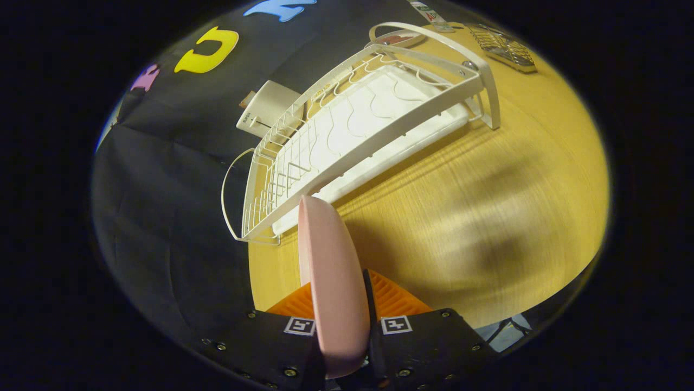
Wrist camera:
Give me the range from the camera to pixel 480,182. In cm, please. Answer in JSON.

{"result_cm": 12.4}

Taking depth into account, what's the distance between the small square black-and-white marker tag near 396,325 and the light wood-grain tabletop near 488,217 in cm? Answer in JSON.

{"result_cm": 11.5}

Is the light wood-grain tabletop near 488,217 at less than 7 cm from the camera? Answer in JSON.

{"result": false}

What's the depth to the white plastic drip tray near 390,157 in cm? Answer in JSON.

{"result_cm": 19.0}

